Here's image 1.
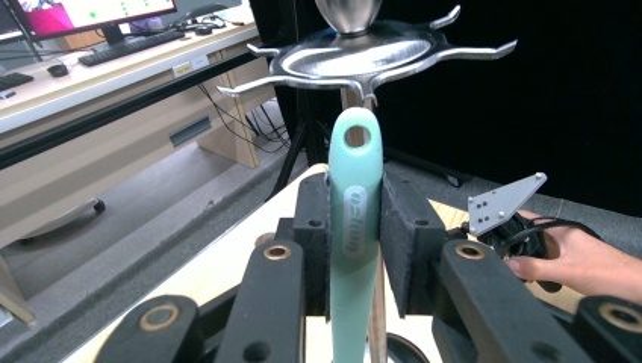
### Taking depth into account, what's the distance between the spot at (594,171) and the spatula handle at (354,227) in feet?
4.8

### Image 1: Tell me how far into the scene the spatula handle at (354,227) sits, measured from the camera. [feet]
0.4

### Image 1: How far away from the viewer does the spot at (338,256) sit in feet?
0.4

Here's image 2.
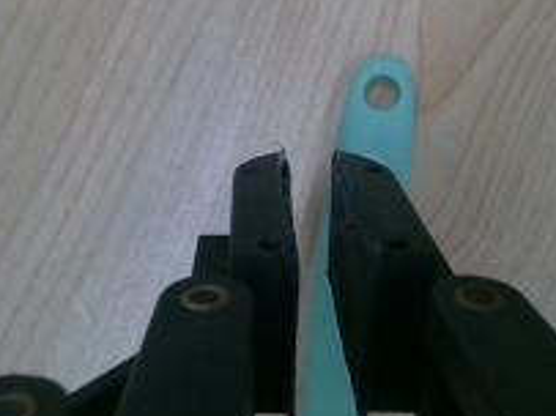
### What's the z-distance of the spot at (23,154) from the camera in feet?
0.5

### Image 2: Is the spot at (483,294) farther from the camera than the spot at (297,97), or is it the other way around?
spot at (297,97)

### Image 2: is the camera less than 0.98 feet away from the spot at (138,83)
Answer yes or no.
yes

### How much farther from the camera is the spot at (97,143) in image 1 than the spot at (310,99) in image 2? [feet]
3.7

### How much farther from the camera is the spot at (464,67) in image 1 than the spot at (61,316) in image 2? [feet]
3.6

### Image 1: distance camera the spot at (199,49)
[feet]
4.7

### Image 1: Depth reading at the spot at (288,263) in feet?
0.2

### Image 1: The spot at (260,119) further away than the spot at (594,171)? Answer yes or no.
yes

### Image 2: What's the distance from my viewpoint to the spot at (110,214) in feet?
0.5

